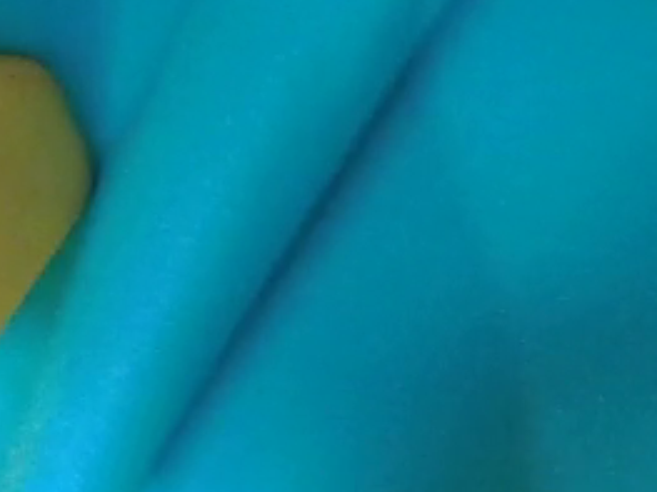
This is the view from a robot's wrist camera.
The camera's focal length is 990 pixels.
the paper at pixel column 610, row 236 range from camera	7.0 cm
d(the spot at pixel column 443, row 323, the paper at pixel column 610, row 236)	1.6 cm
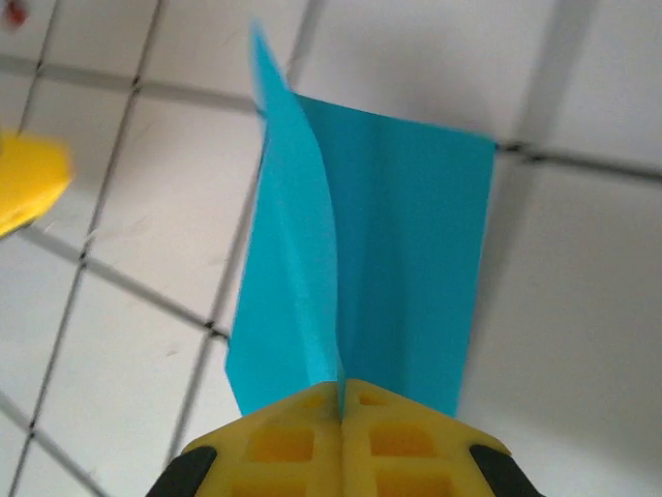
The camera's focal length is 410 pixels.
the white tiled table at pixel column 579, row 342 range from camera	12.0 cm
d(the paper plane at pixel column 393, row 259, the white tiled table at pixel column 579, row 342)	6.3 cm
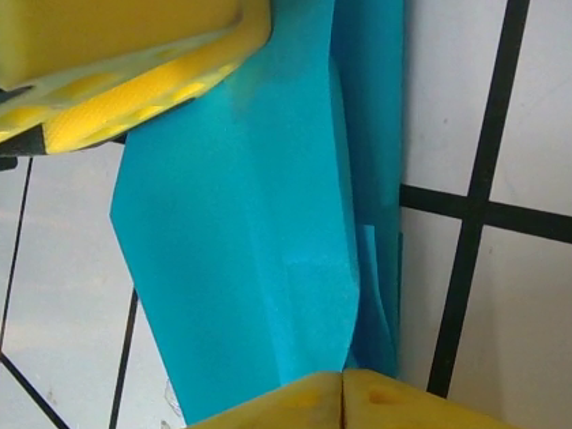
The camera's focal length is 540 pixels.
the teal-blue paper sheet at pixel column 251, row 224 range from camera	11.9 cm
d(the spot at pixel column 117, row 149, the spot at pixel column 293, row 285)	9.5 cm
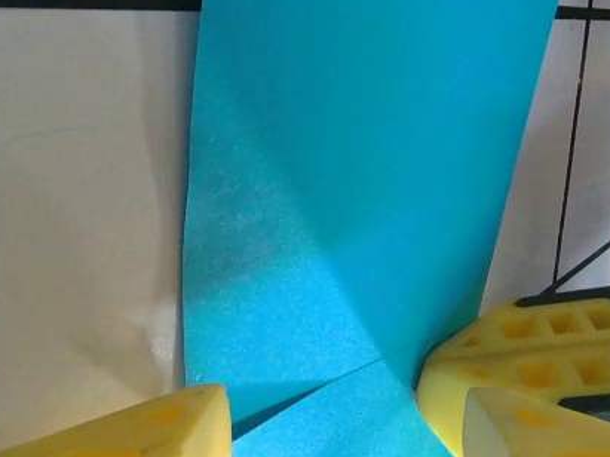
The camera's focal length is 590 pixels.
the paper at pixel column 353, row 138 range from camera	11.3 cm
d(the paper at pixel column 353, row 138, the spot at pixel column 141, row 266)	4.7 cm
